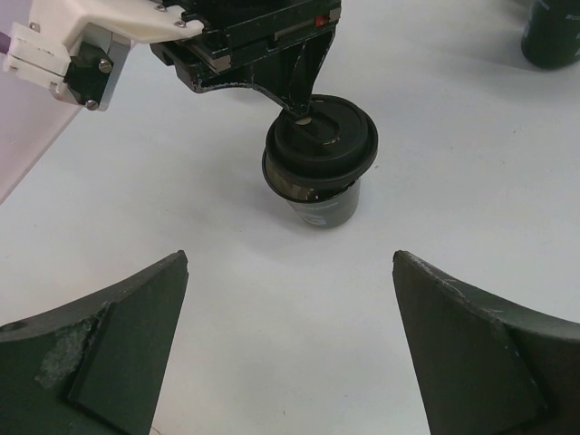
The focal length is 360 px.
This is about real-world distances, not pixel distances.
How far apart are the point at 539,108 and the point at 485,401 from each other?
1.281 ft

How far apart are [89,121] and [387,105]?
0.426 metres

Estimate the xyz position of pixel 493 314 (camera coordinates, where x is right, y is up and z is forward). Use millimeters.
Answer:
(48, -22, 83)

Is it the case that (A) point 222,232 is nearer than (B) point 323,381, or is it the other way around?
(B) point 323,381

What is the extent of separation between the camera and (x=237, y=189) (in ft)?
1.352

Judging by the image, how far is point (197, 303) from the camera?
14.47 inches

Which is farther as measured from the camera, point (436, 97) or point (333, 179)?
point (436, 97)

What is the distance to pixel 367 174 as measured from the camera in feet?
1.251

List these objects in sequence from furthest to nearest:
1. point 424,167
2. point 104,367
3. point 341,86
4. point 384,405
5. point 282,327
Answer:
point 341,86 > point 424,167 > point 282,327 > point 384,405 > point 104,367

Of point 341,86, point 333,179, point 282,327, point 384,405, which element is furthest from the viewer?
point 341,86

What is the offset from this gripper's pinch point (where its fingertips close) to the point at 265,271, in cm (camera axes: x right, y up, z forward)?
(-2.6, -3.5, 21.5)

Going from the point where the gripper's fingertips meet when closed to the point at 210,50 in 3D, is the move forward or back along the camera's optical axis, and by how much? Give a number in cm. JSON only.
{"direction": "forward", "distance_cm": 2.0}

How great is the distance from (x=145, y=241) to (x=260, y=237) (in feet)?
0.464

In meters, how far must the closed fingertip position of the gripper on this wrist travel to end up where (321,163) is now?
0.129

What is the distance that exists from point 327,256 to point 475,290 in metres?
0.255

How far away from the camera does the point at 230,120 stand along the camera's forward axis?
457mm

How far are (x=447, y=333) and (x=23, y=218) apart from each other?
553 mm

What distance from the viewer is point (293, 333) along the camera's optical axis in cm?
33.3

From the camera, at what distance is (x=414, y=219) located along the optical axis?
1.147 ft

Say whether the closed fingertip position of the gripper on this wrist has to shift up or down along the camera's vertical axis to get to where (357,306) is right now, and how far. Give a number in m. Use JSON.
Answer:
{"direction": "down", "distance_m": 0.063}

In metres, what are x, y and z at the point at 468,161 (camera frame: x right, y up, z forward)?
(0.179, 0.060, 0.361)

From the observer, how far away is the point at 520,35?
407mm

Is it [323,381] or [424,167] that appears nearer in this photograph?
[323,381]

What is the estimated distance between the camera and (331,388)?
1.006ft

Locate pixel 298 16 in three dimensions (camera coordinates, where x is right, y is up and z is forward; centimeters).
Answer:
(0.3, 10.8, 18.6)

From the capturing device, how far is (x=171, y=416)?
32.8 centimetres

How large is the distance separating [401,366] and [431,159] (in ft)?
0.682
